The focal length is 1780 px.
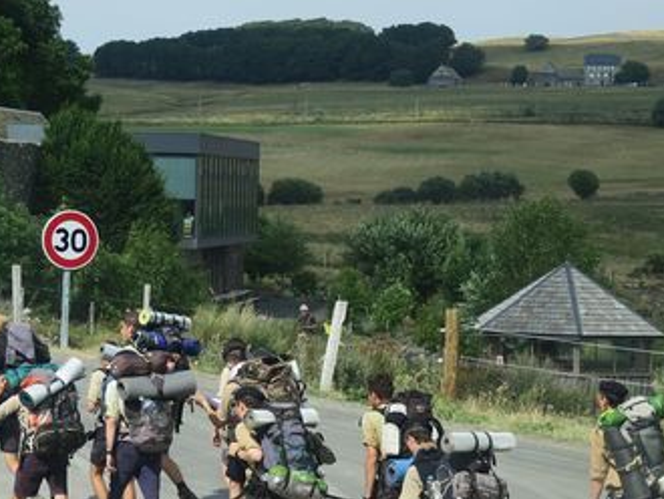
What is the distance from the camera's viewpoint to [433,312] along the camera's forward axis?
222 ft

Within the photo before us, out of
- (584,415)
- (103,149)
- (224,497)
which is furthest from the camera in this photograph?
(103,149)

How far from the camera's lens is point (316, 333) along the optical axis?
39367 millimetres

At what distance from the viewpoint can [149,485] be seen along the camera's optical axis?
14315mm

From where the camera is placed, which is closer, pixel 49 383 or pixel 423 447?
pixel 423 447

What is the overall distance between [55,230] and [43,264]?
558 inches

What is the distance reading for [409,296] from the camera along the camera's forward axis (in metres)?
72.2

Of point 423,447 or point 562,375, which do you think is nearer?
point 423,447

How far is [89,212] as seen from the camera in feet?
231

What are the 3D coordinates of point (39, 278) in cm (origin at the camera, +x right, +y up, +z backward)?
(-684, -69, -4225)

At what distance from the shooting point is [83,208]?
7108cm

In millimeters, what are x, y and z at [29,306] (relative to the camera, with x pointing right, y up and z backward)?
(-6834, -1303, -40830)

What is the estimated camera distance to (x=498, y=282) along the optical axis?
2916 inches

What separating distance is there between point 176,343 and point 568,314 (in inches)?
1302

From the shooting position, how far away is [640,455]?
41.7ft

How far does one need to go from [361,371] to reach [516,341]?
1777 cm

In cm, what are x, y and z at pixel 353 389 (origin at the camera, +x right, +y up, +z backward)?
(35, -231, -2942)

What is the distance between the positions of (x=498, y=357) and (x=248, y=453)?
31.0 meters

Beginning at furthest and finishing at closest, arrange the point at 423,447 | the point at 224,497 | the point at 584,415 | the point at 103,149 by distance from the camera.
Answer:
the point at 103,149 → the point at 584,415 → the point at 224,497 → the point at 423,447

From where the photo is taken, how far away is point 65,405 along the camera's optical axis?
46.5 ft

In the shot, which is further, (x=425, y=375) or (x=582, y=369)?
(x=582, y=369)

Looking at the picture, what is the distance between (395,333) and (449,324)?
36.7 m

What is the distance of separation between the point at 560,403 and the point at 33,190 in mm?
44050
